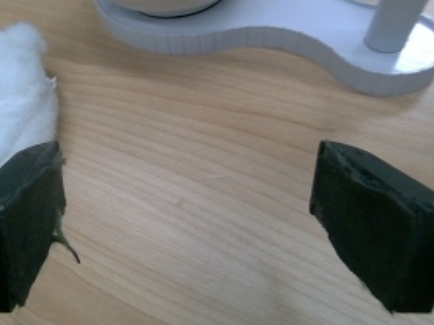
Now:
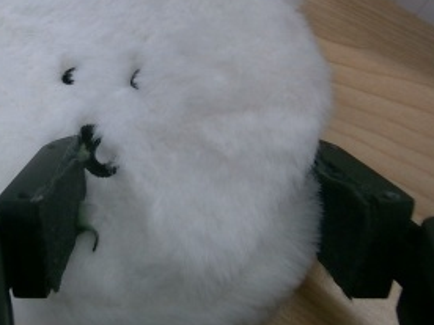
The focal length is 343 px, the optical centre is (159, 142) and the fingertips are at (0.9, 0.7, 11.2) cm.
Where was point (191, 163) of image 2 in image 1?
out of view
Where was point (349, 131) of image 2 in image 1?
[80, 105]
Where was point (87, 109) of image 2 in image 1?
out of view
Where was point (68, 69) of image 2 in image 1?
out of view
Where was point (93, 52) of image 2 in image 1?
out of view
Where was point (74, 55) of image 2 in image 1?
out of view
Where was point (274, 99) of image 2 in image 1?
[10, 92]
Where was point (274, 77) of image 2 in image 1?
[10, 82]
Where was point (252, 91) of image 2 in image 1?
[1, 90]
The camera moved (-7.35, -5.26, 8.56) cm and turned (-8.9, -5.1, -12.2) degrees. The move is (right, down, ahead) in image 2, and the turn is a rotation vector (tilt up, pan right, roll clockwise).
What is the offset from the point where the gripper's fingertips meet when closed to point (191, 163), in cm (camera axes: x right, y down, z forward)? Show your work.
Same point in image 1: out of view, so can't triangulate
Depth by eye ≈ 8.2 cm
Right of the camera = (x - centre x) · depth / focal length = (191 - 159) · 8.2 / 343 = 0.8 cm
Down from the camera = (y - centre y) · depth / focal length = (163 - 142) · 8.2 / 343 = 0.5 cm
From the fingertips = (right, down, depth) - fingertips = (0.8, 0.5, 8.2) - (0.9, 0.7, 11.2) = (-0.1, -0.2, -3.0) cm
Would the fingertips close on that exact spot? maybe
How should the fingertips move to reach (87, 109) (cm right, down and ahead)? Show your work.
Same point in image 1: out of view, so can't triangulate
Depth by eye ≈ 9.2 cm
Right of the camera = (x - centre x) · depth / focal length = (87 - 159) · 9.2 / 343 = -1.9 cm
Down from the camera = (y - centre y) · depth / focal length = (109 - 142) · 9.2 / 343 = -0.9 cm
From the fingertips = (right, down, depth) - fingertips = (-1.9, -0.9, 9.2) - (0.9, 0.7, 11.2) = (-2.8, -1.6, -2.0) cm
Would the fingertips close on that exact spot? no
